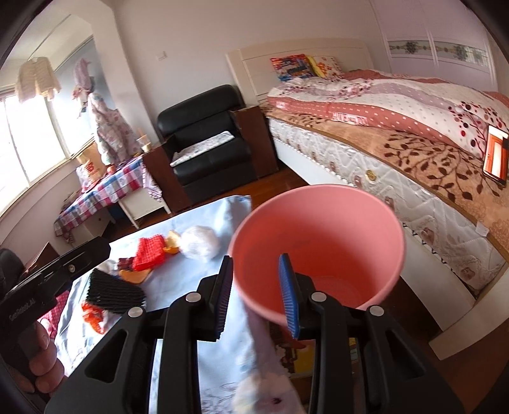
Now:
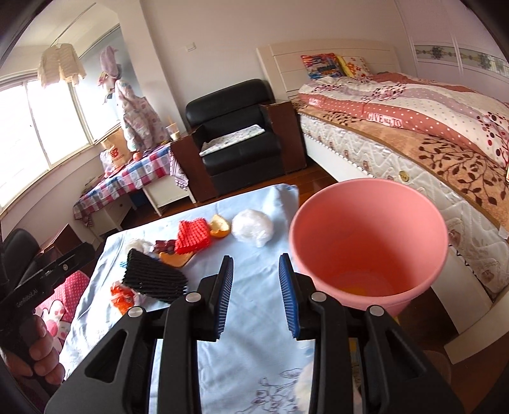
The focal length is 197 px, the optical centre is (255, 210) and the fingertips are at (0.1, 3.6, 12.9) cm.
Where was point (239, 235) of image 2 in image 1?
[186, 252]
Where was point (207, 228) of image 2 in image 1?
[163, 244]
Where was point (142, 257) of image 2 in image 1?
[103, 275]
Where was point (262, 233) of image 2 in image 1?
[205, 250]
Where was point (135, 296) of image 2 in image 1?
[104, 311]
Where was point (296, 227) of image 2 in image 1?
[239, 241]
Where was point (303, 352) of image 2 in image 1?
[239, 368]
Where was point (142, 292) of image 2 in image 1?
[105, 308]
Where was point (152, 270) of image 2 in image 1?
[112, 288]
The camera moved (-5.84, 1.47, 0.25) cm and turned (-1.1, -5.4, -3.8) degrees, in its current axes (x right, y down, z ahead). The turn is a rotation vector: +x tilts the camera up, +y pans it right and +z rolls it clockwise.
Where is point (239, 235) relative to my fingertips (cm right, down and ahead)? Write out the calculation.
Match in image 1: (186, 252)
Lens distortion: too large to triangulate
Depth by eye ≈ 29.6 cm
Right of the camera = (x - centre x) · depth / focal length = (239 - 255) · 29.6 / 197 = -2.4 cm
Down from the camera = (y - centre y) · depth / focal length = (235 - 210) · 29.6 / 197 = 3.8 cm
From the fingertips = (right, down, depth) - fingertips = (-2.4, 3.8, 29.6) - (0.1, 3.6, 12.9) = (-2.5, 0.2, 16.7) cm
Between the fingers? no
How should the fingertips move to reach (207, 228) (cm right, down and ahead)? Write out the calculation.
Match in image 1: (163, 244)
Lens distortion: too large to triangulate
Depth by eye ≈ 35.4 cm
Right of the camera ≈ -8.8 cm
Down from the camera ≈ 3.4 cm
From the fingertips = (right, down, depth) - fingertips = (-8.8, 3.4, 35.4) - (0.1, 3.6, 12.9) = (-8.9, -0.2, 22.5) cm
Between the fingers? no
